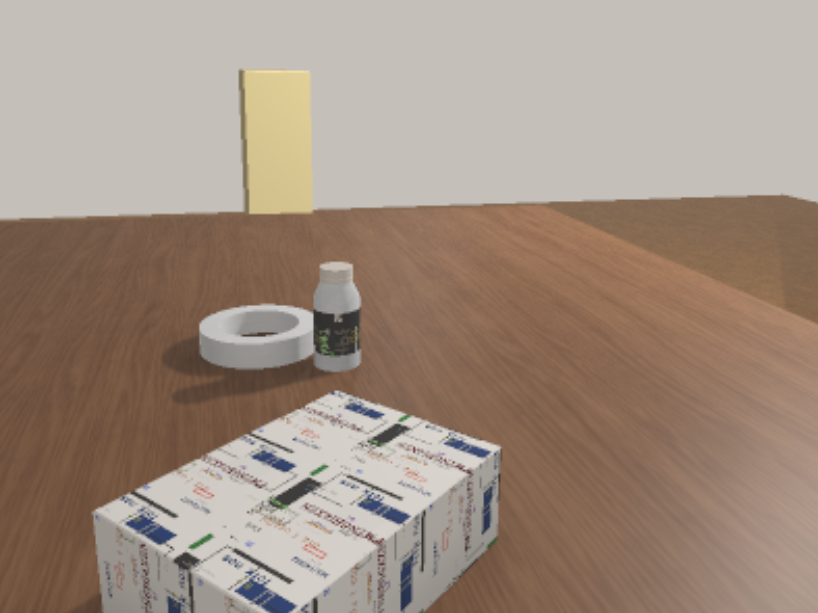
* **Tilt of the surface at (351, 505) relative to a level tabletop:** 0 deg
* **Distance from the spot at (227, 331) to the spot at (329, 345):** 0.13 m
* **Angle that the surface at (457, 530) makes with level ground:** 90 deg
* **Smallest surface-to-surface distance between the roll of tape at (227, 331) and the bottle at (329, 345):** 0.01 m
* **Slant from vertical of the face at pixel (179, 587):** 0 deg
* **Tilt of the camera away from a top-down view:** 72 deg
